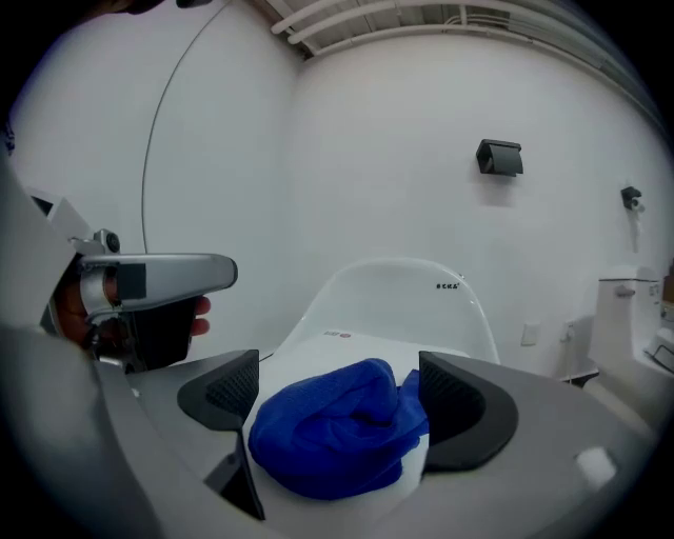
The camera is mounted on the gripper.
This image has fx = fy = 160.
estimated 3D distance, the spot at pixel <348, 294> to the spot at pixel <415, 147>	679 mm
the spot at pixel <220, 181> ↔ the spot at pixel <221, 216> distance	161 mm
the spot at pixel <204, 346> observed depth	513 mm
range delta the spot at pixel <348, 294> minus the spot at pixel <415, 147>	-147 mm
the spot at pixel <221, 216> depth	588 mm
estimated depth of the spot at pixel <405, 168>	570 mm
